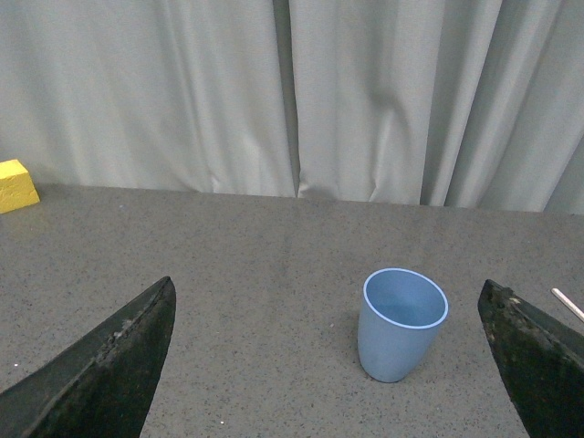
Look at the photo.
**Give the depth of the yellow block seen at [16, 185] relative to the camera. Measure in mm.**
603 millimetres

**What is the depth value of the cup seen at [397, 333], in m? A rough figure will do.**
0.32 metres

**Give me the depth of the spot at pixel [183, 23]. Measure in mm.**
520 millimetres

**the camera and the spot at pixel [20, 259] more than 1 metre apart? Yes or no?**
No

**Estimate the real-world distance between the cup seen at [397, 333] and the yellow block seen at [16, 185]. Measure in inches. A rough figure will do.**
25 inches

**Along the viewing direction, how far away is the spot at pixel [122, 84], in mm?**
580 millimetres

